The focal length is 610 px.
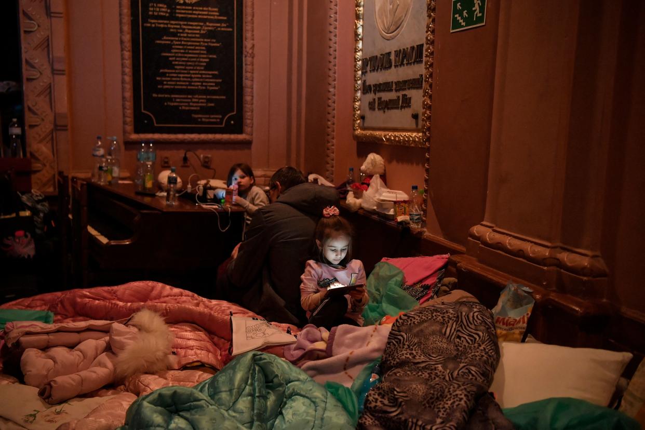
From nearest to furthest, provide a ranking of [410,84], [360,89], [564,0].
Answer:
[564,0] → [410,84] → [360,89]

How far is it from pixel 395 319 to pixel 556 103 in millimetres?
962

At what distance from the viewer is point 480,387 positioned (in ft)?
5.64

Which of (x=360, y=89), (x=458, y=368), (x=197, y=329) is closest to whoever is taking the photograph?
(x=458, y=368)

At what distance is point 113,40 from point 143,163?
1.00 m

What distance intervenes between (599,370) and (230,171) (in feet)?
10.1

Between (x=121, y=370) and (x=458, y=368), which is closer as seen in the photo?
(x=458, y=368)

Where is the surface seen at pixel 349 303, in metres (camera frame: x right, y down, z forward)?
(0.12, 0.39, 2.69)

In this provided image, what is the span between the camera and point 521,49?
2346mm

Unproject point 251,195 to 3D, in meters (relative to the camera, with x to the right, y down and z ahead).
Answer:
(-0.49, -0.14, 4.17)

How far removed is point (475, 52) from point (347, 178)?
6.70 ft

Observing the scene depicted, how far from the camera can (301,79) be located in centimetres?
522

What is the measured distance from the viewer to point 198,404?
1.72 metres

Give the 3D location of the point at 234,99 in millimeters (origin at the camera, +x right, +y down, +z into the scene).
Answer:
(-762, -1006, 5285)

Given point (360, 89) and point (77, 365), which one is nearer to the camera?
point (77, 365)

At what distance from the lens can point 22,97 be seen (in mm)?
4797

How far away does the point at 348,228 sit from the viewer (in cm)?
276

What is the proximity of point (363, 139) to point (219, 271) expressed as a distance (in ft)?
4.93

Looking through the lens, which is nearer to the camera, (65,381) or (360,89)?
(65,381)

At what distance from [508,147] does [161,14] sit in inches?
140

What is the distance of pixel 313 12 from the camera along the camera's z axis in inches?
195

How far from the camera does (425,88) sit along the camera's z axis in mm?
3379

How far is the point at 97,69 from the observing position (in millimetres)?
4852
